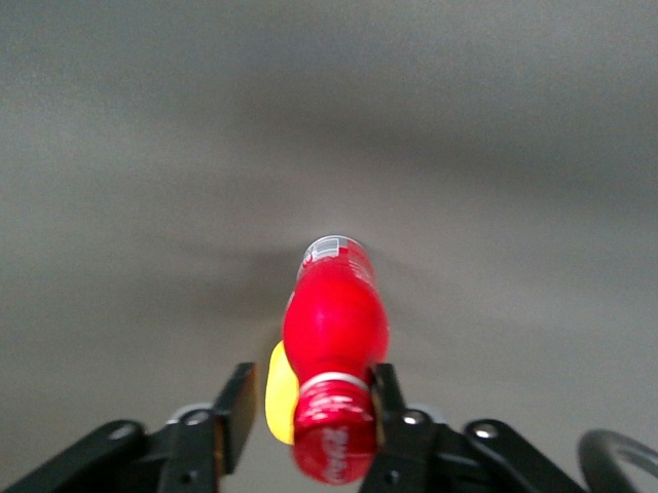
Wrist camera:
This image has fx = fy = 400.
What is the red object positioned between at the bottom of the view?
the gripper's two black jaws
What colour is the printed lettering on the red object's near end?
White
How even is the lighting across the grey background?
The lighting is uneven, with soft, blurry dark shadows across the grey surface.
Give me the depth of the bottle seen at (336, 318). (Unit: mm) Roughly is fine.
159 mm from the camera.
